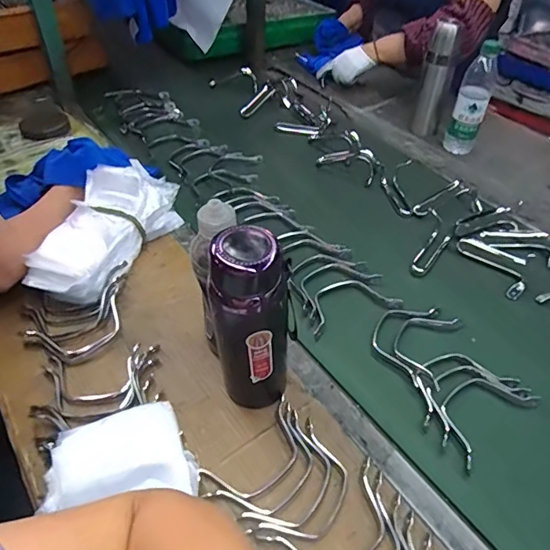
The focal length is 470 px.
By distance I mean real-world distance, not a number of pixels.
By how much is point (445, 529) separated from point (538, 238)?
0.510 m

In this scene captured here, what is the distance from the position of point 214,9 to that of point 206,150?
1.415 ft

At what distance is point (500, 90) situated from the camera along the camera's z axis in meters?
2.346

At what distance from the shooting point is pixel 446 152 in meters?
1.017

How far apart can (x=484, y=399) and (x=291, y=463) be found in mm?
248

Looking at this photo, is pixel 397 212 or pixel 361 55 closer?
pixel 397 212

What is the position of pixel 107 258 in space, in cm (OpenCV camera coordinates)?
(-24.5, -2.4, 69.4)

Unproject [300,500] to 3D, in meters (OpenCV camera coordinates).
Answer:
(0.027, 0.238, 0.502)

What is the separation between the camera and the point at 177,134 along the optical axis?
1.047 meters

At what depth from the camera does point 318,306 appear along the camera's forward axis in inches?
26.74

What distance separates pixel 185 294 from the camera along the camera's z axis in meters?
0.709

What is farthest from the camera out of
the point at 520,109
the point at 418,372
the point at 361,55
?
the point at 520,109

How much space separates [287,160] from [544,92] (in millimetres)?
1897

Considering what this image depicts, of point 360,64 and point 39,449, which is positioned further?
point 360,64

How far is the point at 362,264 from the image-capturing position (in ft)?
2.491

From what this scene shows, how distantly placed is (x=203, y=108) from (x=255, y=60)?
29.8 centimetres

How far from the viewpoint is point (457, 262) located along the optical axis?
756 millimetres

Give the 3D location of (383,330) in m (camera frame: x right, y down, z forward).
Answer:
(0.149, 0.076, 0.648)

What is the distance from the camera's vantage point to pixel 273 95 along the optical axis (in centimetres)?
112.3

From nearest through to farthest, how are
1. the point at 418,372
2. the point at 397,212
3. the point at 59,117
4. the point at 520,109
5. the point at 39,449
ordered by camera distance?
the point at 39,449 → the point at 418,372 → the point at 397,212 → the point at 59,117 → the point at 520,109

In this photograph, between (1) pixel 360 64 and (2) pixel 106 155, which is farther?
(1) pixel 360 64

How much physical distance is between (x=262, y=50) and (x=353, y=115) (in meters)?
0.412

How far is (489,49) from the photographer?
2.951ft
